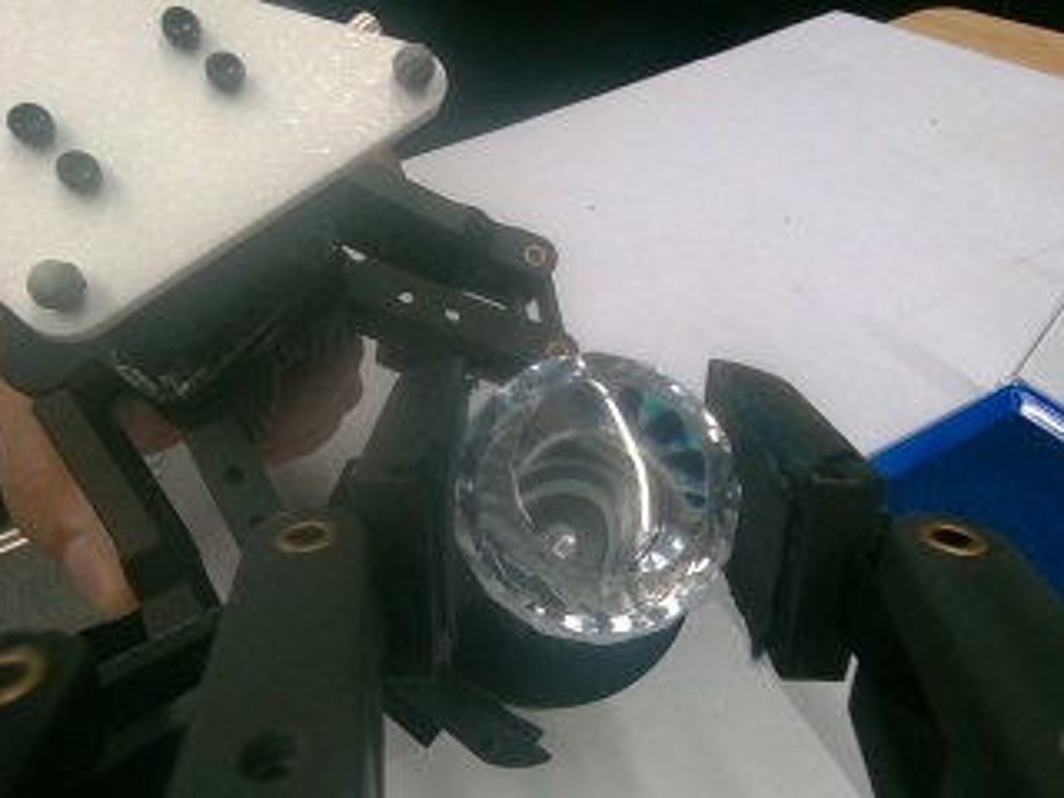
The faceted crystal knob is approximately three centimetres in width.
